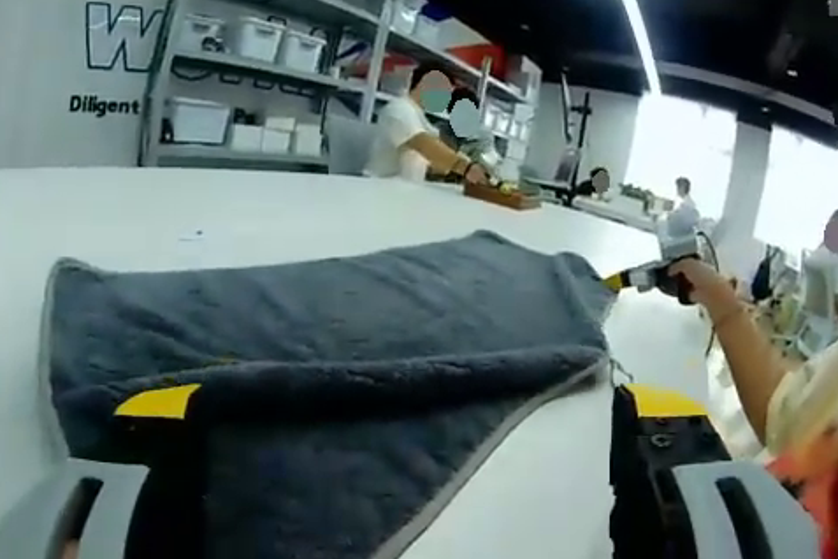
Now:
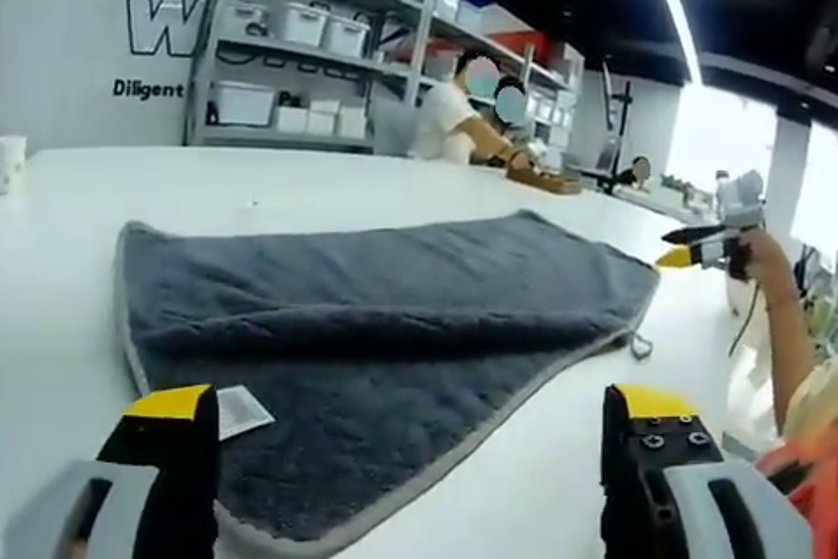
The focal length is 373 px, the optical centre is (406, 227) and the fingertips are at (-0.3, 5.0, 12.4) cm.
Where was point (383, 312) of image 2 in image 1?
[325, 368]
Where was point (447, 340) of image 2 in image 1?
[398, 394]
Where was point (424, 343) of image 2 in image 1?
[373, 400]
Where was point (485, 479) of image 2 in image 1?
[446, 548]
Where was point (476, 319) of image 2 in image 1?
[431, 369]
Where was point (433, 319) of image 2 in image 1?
[380, 374]
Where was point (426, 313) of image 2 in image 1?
[372, 368]
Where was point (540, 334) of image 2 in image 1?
[503, 379]
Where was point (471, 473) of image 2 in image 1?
[429, 545]
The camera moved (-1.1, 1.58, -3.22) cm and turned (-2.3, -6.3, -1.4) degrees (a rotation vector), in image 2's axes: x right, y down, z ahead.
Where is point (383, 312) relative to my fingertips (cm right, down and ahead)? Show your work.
In image 1: (325, 368)
Lens distortion: too large to triangulate
Estimated depth ≈ 23.3 cm
Right of the camera = (x - centre x) · depth / focal length = (383 - 406) · 23.3 / 373 = -1.4 cm
Down from the camera = (y - centre y) · depth / focal length = (312 - 227) · 23.3 / 373 = 5.3 cm
Offset = (right, down, depth) - fingertips = (-1.4, 5.3, 23.3) - (-0.3, 5.0, 12.4) = (-1.1, 0.3, 10.9) cm
If I closed now, would that point be between the fingertips? no
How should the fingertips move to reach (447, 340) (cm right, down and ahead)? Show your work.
In image 1: (398, 394)
Lens distortion: too large to triangulate
Estimated depth ≈ 23.9 cm
Right of the camera ≈ 2.7 cm
Down from the camera ≈ 7.5 cm
Offset = (right, down, depth) - fingertips = (2.7, 7.5, 23.9) - (-0.3, 5.0, 12.4) = (3.0, 2.5, 11.5) cm
If I closed now, would that point be between the fingertips? no
